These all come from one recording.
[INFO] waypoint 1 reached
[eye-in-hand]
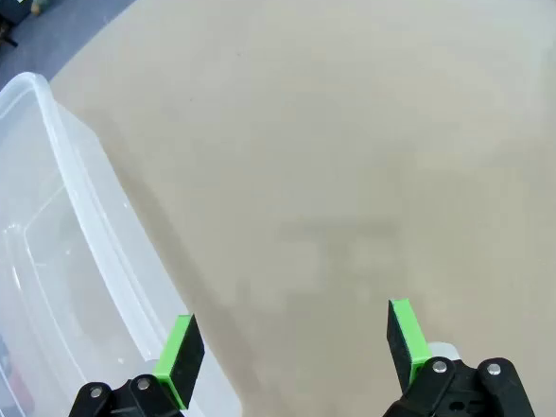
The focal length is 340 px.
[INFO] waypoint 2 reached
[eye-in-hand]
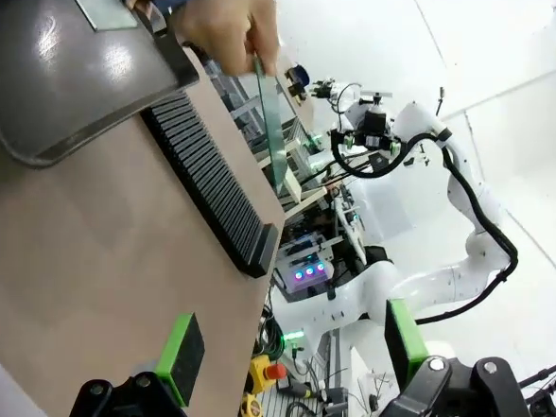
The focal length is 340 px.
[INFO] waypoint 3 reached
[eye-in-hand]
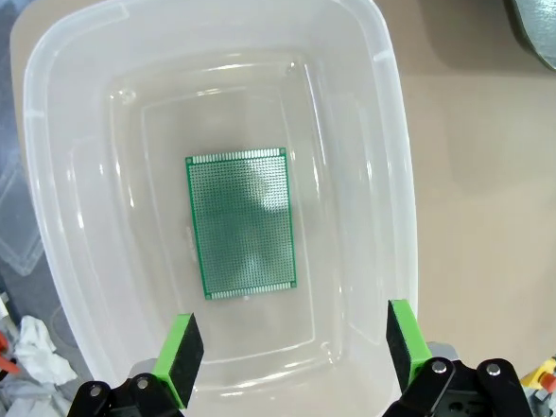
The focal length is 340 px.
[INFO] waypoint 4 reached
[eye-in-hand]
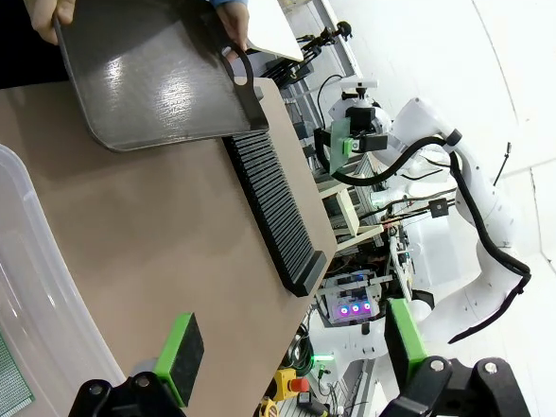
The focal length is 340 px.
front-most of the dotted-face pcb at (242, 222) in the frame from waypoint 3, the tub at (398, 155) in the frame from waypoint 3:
tub
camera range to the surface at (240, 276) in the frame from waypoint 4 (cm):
61.7
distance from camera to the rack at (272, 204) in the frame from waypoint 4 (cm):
76.5
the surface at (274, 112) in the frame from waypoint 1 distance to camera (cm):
26.8
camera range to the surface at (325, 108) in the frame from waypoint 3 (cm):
27.6
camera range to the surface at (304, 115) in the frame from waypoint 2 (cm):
251.1
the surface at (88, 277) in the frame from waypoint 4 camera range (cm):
34.8
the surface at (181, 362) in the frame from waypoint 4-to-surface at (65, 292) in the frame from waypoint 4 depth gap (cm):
11.1
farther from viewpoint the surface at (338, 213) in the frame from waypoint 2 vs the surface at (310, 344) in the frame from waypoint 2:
surface at (338, 213) in the frame from waypoint 2
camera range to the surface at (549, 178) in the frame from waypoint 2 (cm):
371.9
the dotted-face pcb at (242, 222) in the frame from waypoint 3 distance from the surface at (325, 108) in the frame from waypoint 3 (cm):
11.8
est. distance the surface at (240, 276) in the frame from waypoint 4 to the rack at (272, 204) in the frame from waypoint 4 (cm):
20.7
